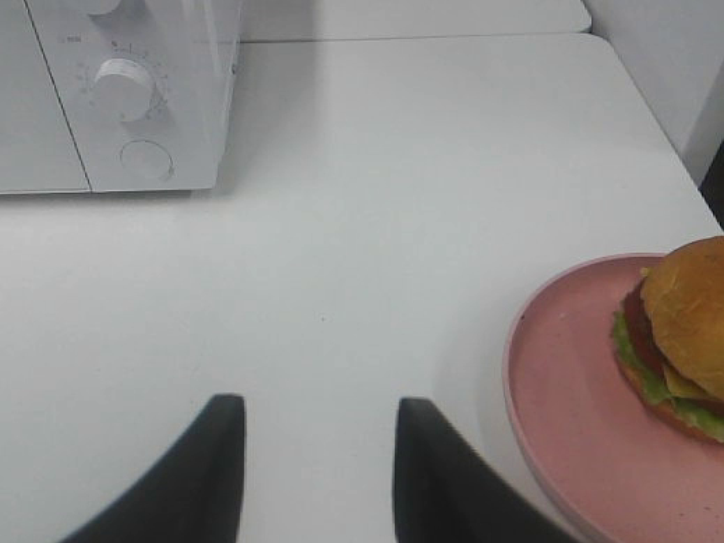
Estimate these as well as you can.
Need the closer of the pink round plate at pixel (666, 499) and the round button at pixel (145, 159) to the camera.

pink round plate

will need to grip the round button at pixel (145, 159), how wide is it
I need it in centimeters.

3.2

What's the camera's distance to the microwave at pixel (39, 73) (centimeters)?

40.2

